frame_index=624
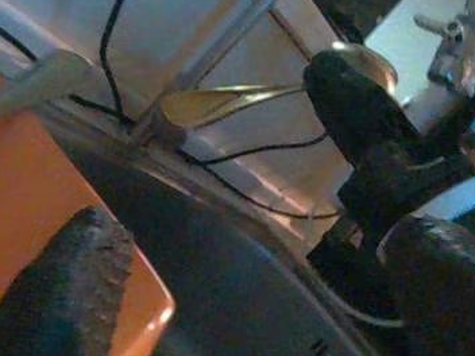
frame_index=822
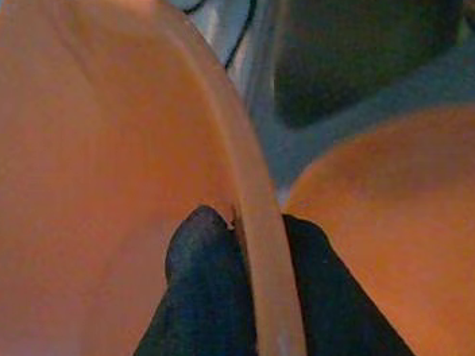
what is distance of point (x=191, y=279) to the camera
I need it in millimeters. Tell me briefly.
I'd say 69 mm.
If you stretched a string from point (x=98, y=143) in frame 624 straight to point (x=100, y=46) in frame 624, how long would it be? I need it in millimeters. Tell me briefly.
About 111 mm apart.
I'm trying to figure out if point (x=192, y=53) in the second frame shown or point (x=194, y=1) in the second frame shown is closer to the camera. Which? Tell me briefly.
Going with point (x=192, y=53) in the second frame shown.
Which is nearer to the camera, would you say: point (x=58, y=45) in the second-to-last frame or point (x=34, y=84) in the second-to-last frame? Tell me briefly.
The nearer one is point (x=34, y=84) in the second-to-last frame.
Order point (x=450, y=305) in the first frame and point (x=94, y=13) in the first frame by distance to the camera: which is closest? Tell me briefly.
Point (x=450, y=305) in the first frame is nearer.
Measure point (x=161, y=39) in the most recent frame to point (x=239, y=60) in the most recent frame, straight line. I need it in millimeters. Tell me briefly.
My estimate is 421 mm.
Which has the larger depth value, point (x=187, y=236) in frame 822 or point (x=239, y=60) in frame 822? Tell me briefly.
Point (x=239, y=60) in frame 822 sits farther back.
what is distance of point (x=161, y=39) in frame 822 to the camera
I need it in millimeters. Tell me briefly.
Maybe 92 mm.
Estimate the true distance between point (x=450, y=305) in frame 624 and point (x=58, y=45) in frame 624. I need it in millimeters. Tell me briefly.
About 461 mm.
